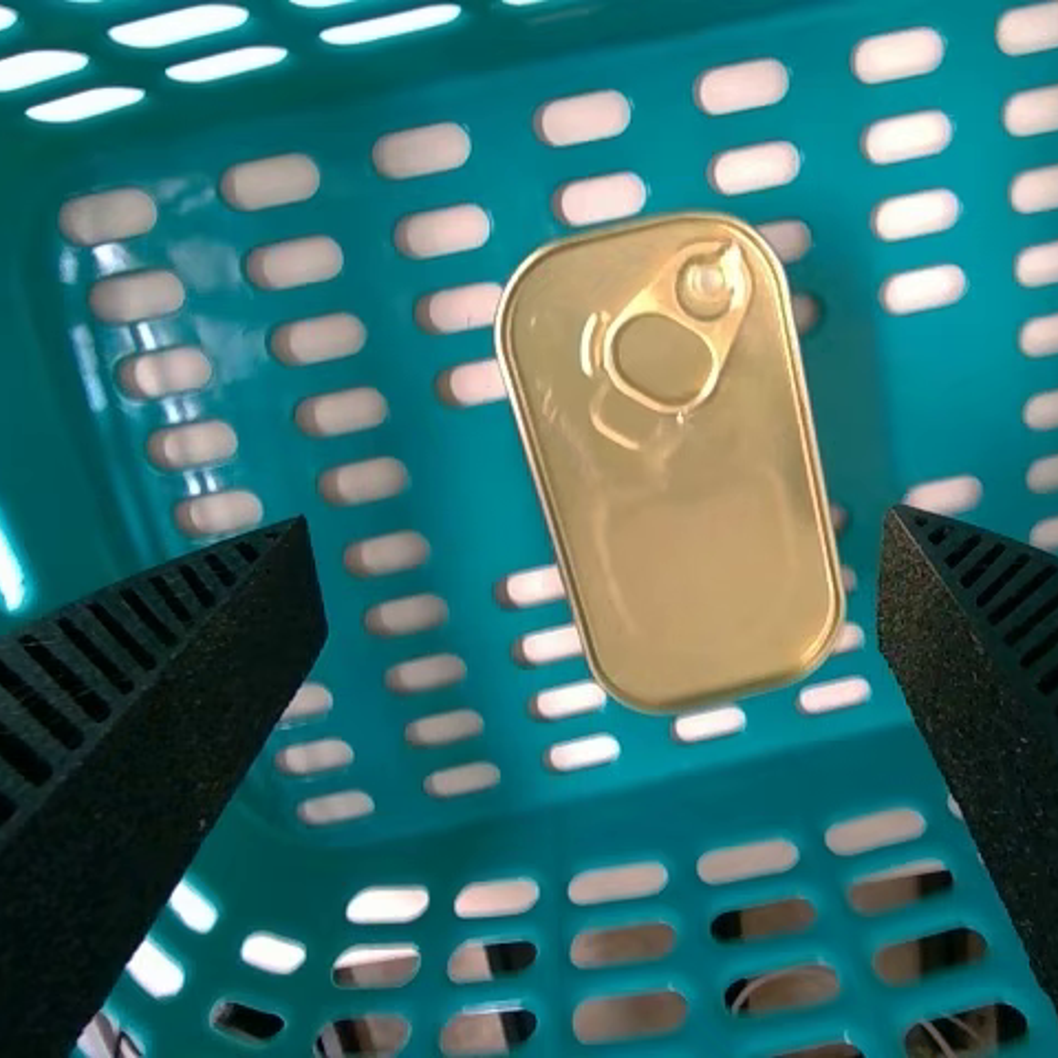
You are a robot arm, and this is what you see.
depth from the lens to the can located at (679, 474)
16.7 cm
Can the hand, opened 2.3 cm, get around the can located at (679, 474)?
no
